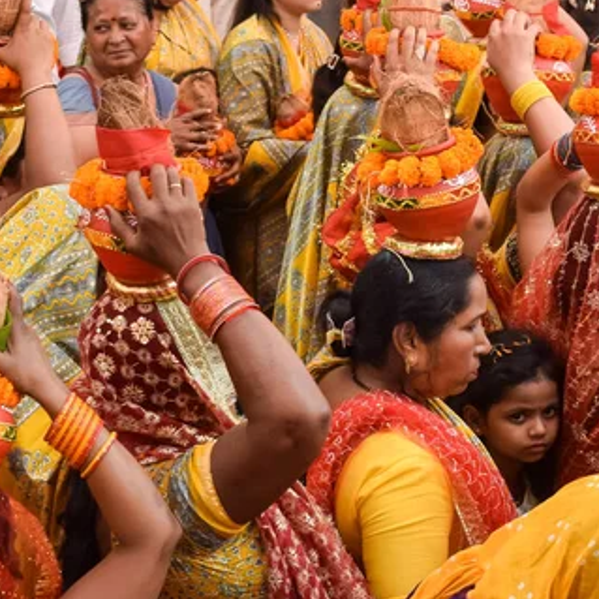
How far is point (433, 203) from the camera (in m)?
3.729
